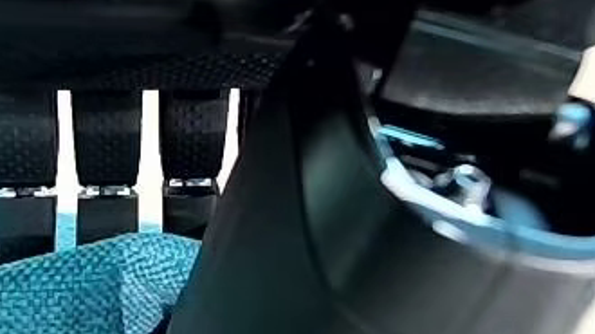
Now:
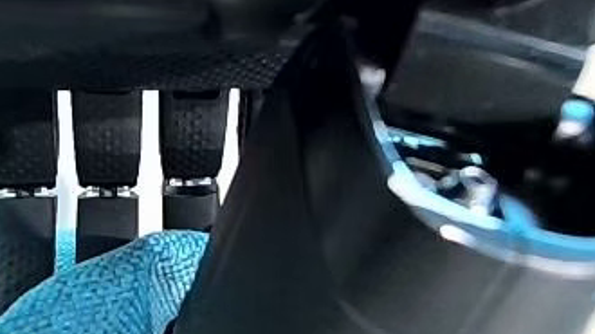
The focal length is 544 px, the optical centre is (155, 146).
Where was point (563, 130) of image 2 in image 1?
on the gripper
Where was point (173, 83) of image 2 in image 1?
on the gripper
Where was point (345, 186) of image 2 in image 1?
on the gripper
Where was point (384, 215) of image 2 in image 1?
on the gripper
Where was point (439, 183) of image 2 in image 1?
on the gripper
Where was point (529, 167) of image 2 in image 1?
on the gripper
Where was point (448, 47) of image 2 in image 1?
on the gripper
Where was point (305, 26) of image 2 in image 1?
on the gripper
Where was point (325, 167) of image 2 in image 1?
on the gripper
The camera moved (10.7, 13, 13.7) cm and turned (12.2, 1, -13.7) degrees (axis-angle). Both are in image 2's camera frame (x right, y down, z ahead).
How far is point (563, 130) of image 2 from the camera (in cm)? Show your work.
Match in image 1: it moves with the camera, so can't triangulate
Depth ≈ 6.4 cm
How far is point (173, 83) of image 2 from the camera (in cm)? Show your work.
Match in image 1: it moves with the camera, so can't triangulate
Depth ≈ 9.8 cm
